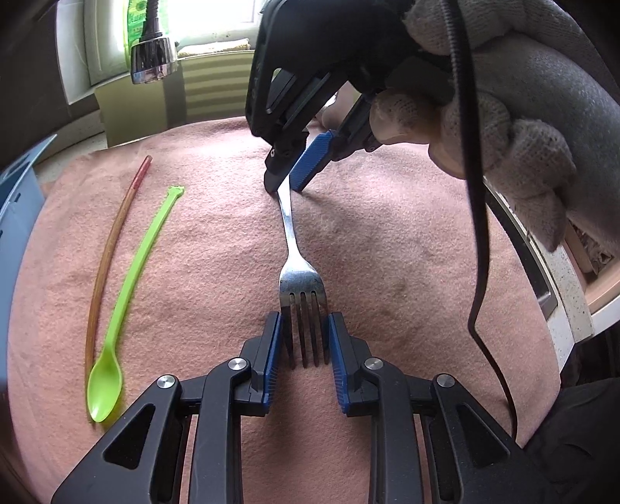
ok so the pink towel at pixel column 407, row 252 and the green spoon at pixel column 128, row 279, which one is further away from the camera in this shot Answer: The pink towel
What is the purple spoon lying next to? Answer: The spoon is bright green, not purple; it lies beside a brown stick.
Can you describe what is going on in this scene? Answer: A few utensils and a thin brown stick lie on a pinkish cloth, with a window and a tap behind them. A gloved hand is reaching in from the right, holding a black gripper-like device near one of the utensils. The camera's own dark jaws show at the bottom.
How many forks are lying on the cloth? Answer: There is one fork on the cloth.
Give me the direct distance from the steel fork at pixel column 300, row 279 to the brown chopstick at pixel column 109, row 256. Answer: About 13.5 cm
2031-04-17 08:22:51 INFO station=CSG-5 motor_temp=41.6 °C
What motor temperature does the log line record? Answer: The log line records a motor temperature of 41.6 °C.
Which of the spot at pixel column 269, row 66 and the steel fork at pixel column 300, row 279 is at the front, depth-wise? Answer: The spot at pixel column 269, row 66
i need the depth for the brown chopstick at pixel column 109, row 256 Answer: About 12.5 cm
